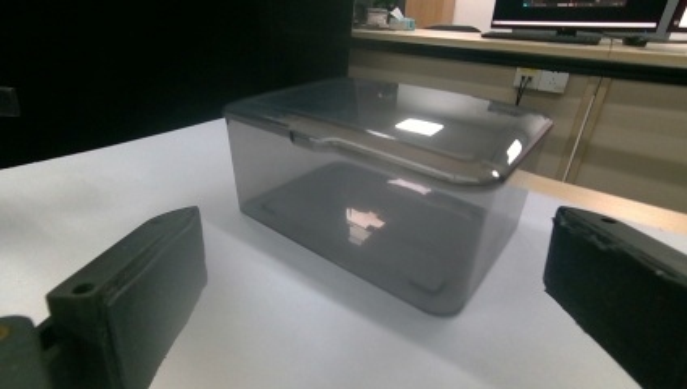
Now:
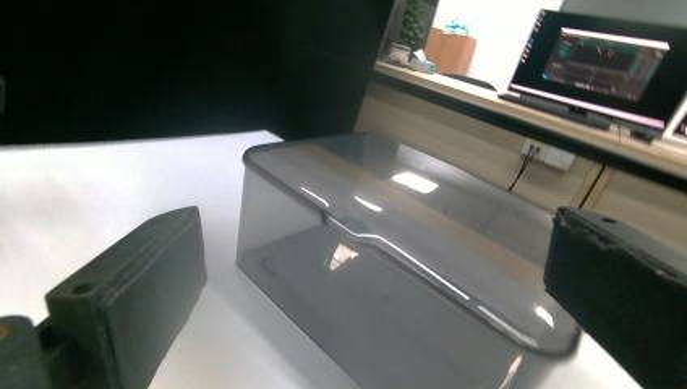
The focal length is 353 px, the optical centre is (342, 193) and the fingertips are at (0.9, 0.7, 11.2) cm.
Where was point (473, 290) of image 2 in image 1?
[414, 156]
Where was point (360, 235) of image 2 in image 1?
[322, 141]
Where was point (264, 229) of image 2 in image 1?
[259, 175]
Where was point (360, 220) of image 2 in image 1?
[325, 131]
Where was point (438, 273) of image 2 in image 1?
[386, 151]
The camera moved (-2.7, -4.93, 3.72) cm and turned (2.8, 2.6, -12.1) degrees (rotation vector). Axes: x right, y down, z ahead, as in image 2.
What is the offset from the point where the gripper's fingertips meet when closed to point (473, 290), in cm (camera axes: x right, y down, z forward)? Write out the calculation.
Same point in image 1: (414, 156)
Lens distortion: small
Without the rotation = (414, 156) rotated by (-2.8, -2.6, 12.1) degrees = (402, 188)
Parallax in y = 188 - 290 = -102 px
Pixels from centre = 188 - 193 = -5 px
Depth = (focal length * move down - pixels from centre * move ahead) / parallax = (353 * (-4.93) - (-5) * 3.72) / (-102) = (-1740.29 - (-18.6)) / (-102) = -1721.69 / (-102) = 16.9 cm
Right of the camera = (x - centre x) * depth / focal length = (473 - 342) * 16.9 / 353 = 6.3 cm
Down from the camera = (y - centre y) * depth / focal length = (290 - 193) * 16.9 / 353 = 4.6 cm
From the fingertips = (right, down, depth) - fingertips = (6.3, 4.6, 16.9) - (0.9, 0.7, 11.2) = (5.4, 3.9, 5.7) cm
If I closed now, would that point be between the fingertips? no
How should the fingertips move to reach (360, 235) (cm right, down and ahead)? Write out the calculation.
Same point in image 1: (322, 141)
Lens distortion: small
Without the rotation = (322, 141) rotated by (-2.8, -2.6, 12.1) degrees = (316, 154)
Parallax in y = 154 - 235 = -81 px
Pixels from centre = 154 - 193 = -39 px
Depth = (focal length * move down - pixels from centre * move ahead) / parallax = (353 * (-4.93) - (-39) * 3.72) / (-81) = (-1740.29 - (-145.08)) / (-81) = -1595.21 / (-81) = 19.7 cm
Right of the camera = (x - centre x) * depth / focal length = (360 - 342) * 19.7 / 353 = 1.0 cm
Down from the camera = (y - centre y) * depth / focal length = (235 - 193) * 19.7 / 353 = 2.3 cm
From the fingertips = (right, down, depth) - fingertips = (1.0, 2.3, 19.7) - (0.9, 0.7, 11.2) = (0.1, 1.6, 8.5) cm
If I closed now, would that point be between the fingertips? no
